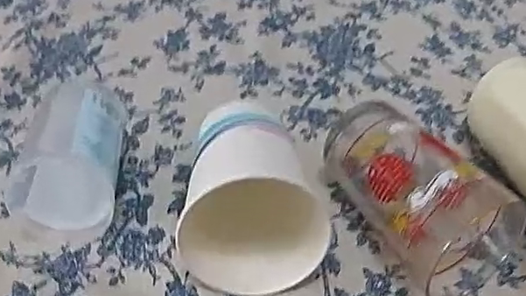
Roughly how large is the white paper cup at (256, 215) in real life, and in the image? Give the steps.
True size ≈ 8.6 cm
Edge pixels: (238, 293), (279, 124)
Apparent size = √((279 - 238)² + (293 - 124)²) = 174 px
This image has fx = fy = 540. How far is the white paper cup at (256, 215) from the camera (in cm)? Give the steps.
Depth = focal length × true size / apparent size = 540 × 8.6 / 174 = 26.7 cm
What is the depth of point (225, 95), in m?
0.379
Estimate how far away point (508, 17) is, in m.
0.543
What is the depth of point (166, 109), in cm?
36.4
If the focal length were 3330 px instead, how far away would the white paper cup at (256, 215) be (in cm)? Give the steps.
Depth = focal length × true size / apparent size = 3330 × 8.6 / 174 = 164.6 cm
